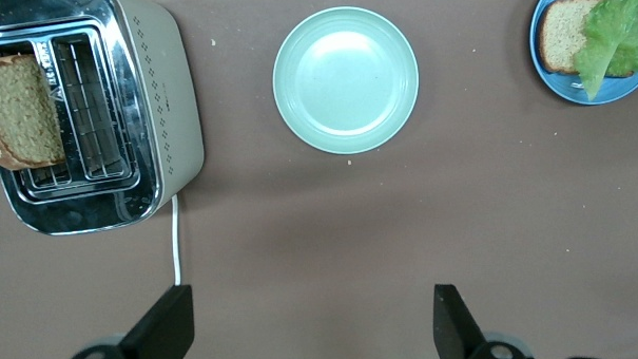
If I poke the toaster located at [109, 50] on its right side, will it slide toward the centre of the photo? Answer in JSON.
Answer:
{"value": "no"}
Relative to the toaster located at [109, 50], does the gripper go away from or toward it when sliding slightly right in the camera's view? Answer in JSON.
Answer:
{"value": "away from"}
When packing items in order from the camera's right side to its left side, would the gripper be packed after the slice located at [32, 144]? Answer in JSON.
Answer:
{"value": "no"}
Turning the picture 90 degrees anticlockwise into portrait, which half would hold the slice located at [32, 144], the bottom or top? Answer in JSON.
Answer:
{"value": "bottom"}
